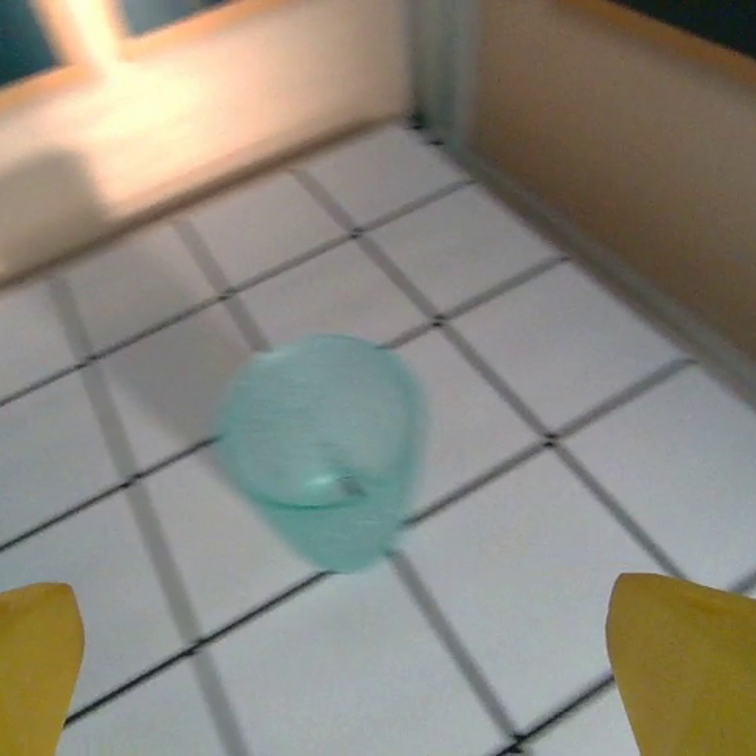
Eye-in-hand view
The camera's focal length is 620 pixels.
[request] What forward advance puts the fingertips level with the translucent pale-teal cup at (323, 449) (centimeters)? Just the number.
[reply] 15.7
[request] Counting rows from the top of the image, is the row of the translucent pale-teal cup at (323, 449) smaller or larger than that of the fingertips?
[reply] smaller
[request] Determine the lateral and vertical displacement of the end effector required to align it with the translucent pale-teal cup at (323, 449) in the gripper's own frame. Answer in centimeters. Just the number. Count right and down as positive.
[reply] (-0.3, 7.0)
